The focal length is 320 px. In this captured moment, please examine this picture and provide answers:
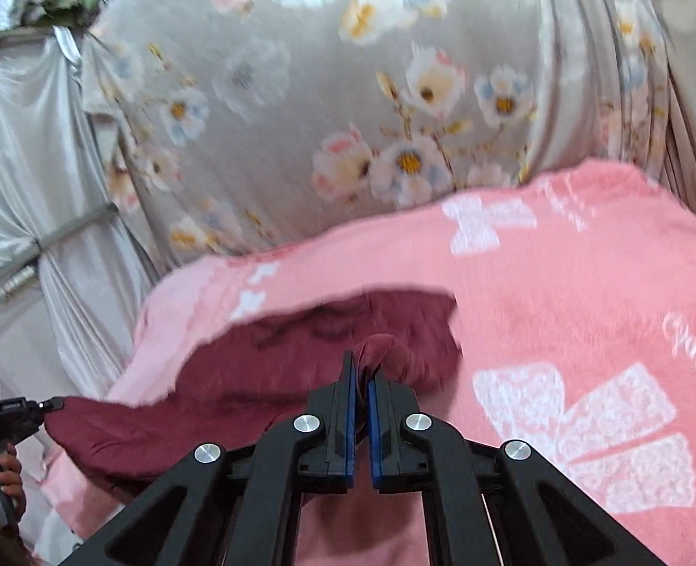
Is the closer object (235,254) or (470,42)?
(470,42)

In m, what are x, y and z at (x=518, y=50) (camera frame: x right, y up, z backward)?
(0.405, 0.565, -0.530)

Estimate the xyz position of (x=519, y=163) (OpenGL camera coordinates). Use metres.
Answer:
(0.460, 0.322, -0.724)

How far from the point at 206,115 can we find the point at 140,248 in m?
0.486

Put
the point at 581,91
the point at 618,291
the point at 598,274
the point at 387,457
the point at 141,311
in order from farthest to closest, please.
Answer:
the point at 141,311 > the point at 581,91 > the point at 598,274 > the point at 618,291 > the point at 387,457

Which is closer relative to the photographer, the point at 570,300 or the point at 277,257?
the point at 570,300

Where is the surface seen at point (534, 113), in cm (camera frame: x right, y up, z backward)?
(47.1, 43.4, -62.5)

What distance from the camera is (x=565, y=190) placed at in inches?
25.41

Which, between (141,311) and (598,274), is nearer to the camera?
(598,274)

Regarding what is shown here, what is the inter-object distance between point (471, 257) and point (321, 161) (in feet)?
1.435

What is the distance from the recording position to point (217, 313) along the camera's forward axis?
0.799 meters

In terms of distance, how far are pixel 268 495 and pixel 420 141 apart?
807mm

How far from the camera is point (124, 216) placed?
78.7 centimetres

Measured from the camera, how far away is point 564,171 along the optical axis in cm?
66.8

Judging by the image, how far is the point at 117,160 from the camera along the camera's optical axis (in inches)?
28.46

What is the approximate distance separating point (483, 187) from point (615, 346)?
617mm

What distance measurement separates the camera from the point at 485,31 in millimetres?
520

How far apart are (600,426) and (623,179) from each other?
0.685 metres

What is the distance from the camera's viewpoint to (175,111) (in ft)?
2.224

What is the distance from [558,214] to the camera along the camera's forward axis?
23.00 inches

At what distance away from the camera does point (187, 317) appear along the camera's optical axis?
31.13 inches

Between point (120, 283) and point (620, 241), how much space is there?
127.4cm

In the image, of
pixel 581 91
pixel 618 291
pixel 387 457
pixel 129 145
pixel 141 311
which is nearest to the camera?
pixel 387 457
